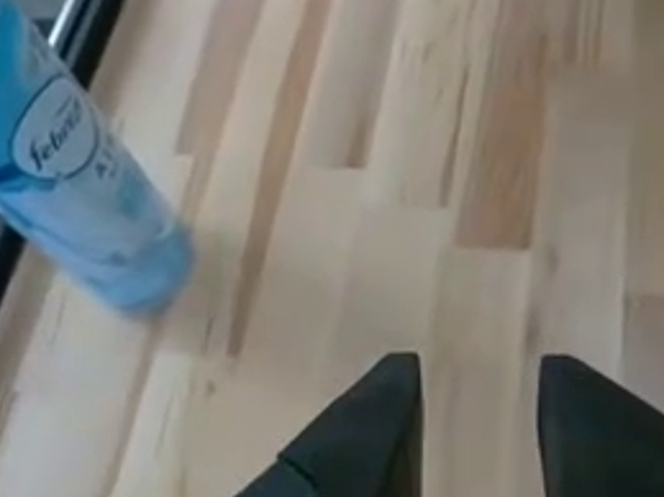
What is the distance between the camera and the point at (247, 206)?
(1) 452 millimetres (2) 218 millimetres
(1)
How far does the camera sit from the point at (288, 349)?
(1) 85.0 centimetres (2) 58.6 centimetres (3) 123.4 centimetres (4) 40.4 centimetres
(4)
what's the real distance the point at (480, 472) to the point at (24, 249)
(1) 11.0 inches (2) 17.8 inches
(1)
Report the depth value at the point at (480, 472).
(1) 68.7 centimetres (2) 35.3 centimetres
(2)
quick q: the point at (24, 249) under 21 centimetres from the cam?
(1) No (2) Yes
(1)
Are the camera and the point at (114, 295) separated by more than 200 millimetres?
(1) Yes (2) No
(1)
